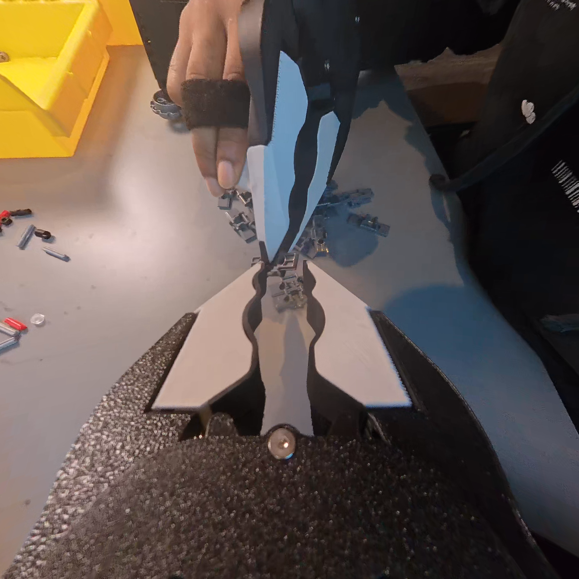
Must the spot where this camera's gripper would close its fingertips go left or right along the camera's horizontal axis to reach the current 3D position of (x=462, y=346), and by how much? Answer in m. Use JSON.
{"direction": "right", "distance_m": 0.136}

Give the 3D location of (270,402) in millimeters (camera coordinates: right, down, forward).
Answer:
(-14, 81, 174)

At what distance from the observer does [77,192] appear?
243 millimetres

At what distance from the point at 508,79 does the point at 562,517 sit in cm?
31.3

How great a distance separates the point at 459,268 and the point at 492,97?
0.496ft

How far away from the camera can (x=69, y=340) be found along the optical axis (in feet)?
0.62

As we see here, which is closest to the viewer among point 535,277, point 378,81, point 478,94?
point 535,277

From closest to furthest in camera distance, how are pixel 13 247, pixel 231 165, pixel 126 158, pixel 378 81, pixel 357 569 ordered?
1. pixel 357 569
2. pixel 231 165
3. pixel 13 247
4. pixel 126 158
5. pixel 378 81

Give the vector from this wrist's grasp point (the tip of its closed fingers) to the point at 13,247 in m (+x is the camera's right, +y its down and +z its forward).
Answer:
(-0.248, -0.024, 0.066)

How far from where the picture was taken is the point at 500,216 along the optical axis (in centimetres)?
19.8

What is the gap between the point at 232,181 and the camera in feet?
0.49

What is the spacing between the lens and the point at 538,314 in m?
0.18

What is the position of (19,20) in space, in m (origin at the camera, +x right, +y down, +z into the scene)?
(-0.324, -0.323, 0.292)

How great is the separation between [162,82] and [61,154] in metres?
0.13

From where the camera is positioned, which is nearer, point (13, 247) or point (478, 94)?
point (13, 247)

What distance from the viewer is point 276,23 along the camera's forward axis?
4.14 inches

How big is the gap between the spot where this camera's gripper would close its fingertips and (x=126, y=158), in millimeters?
243

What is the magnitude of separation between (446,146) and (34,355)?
446 millimetres

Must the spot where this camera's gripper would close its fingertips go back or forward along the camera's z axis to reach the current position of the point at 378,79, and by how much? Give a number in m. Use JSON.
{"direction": "forward", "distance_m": 0.168}

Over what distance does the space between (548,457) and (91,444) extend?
0.26 meters

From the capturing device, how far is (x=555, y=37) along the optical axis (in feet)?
0.52

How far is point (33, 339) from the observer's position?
188 mm

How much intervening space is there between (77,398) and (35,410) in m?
0.03

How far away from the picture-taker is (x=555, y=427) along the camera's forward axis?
169 mm

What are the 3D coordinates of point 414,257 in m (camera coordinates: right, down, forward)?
(0.114, -0.029, 0.221)

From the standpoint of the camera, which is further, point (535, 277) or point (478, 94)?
point (478, 94)

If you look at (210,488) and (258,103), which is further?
(258,103)
